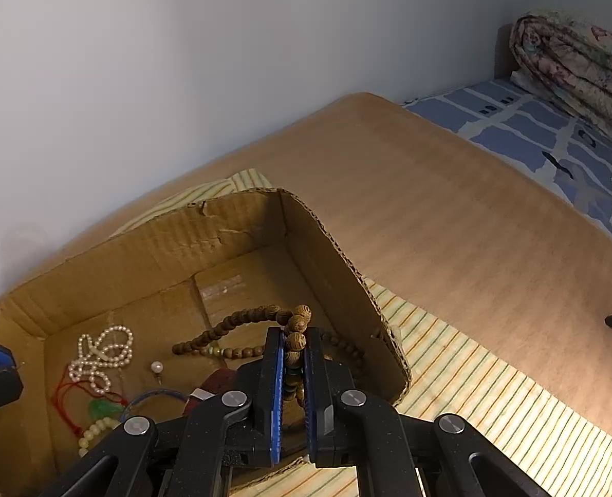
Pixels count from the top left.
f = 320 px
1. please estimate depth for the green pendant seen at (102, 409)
roughly 0.163 meters
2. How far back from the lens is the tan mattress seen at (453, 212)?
roughly 0.298 meters
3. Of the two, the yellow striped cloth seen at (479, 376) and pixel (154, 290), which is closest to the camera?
the yellow striped cloth seen at (479, 376)
